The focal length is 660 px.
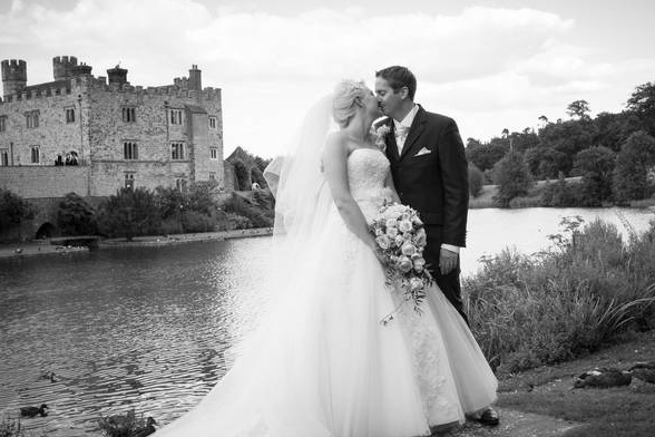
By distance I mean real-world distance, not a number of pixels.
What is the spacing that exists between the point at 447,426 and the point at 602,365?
191 inches

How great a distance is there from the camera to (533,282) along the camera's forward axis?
12.1 metres

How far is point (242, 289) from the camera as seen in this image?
2416 cm

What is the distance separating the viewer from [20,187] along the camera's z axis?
50.9 meters

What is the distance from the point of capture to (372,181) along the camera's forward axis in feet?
19.0

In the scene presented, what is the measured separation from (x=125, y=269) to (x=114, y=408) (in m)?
22.0

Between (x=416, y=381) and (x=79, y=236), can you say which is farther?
(x=79, y=236)

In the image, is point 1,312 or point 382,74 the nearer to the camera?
point 382,74

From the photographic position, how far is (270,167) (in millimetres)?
6580

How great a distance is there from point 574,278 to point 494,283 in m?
2.03

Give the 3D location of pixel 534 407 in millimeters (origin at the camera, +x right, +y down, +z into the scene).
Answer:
(2048, 1869, 6358)

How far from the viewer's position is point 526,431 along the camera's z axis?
5.35 m

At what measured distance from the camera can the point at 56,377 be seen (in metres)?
13.2

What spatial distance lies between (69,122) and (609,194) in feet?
165

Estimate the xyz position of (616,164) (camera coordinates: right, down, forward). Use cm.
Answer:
(2639, -493, 5898)

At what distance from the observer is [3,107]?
63.3 meters

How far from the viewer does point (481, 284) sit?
42.8ft

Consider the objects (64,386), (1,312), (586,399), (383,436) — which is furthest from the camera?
(1,312)

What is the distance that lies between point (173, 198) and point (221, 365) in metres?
42.1

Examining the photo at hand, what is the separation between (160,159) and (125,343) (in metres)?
46.9

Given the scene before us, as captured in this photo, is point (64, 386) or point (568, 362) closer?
point (568, 362)

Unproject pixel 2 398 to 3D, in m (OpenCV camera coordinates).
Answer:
(-5.82, 3.24, 11.99)

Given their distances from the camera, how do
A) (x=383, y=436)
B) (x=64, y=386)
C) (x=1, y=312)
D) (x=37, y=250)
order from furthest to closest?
(x=37, y=250) > (x=1, y=312) > (x=64, y=386) > (x=383, y=436)
